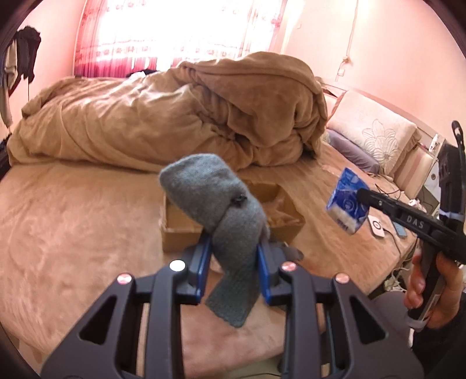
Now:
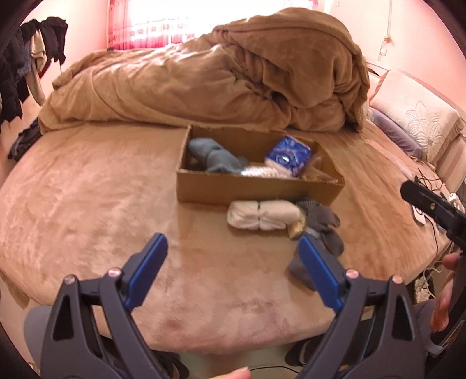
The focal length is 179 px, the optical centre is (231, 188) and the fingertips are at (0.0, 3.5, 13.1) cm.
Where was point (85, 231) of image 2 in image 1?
[81, 286]
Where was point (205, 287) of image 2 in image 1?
[202, 323]
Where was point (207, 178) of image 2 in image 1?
[191, 234]
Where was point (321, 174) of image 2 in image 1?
[284, 215]
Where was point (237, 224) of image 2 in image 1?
[220, 269]
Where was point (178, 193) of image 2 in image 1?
[164, 246]
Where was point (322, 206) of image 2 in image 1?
[287, 246]
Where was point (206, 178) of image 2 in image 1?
[190, 235]
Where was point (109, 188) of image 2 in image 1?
[94, 241]
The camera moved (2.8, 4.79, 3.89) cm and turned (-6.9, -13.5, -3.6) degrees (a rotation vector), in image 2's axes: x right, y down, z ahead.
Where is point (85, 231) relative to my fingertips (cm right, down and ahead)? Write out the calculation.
Same point in image 1: (81, 286)
Lens distortion: too large to triangulate
Depth by eye ≈ 19.6 cm
Right of the camera ≈ -21.9 cm
Down from the camera ≈ 6.4 cm
Offset = (right, down, depth) − fingertips = (-21.9, 6.4, 19.6) − (0.0, 3.5, 13.1) = (-21.9, 2.9, 6.5) cm
If I closed now, would that point be between the fingertips? no
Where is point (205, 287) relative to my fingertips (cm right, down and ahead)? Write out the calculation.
Same point in image 1: (202, 323)
Lens distortion: too large to triangulate
Depth by eye ≈ 18.6 cm
Right of the camera ≈ -3.1 cm
Down from the camera ≈ 11.6 cm
Offset = (right, down, depth) − fingertips = (-3.1, 11.6, 18.6) − (0.0, 3.5, 13.1) = (-3.1, 8.1, 5.5) cm
If I closed now, would that point be between the fingertips? no
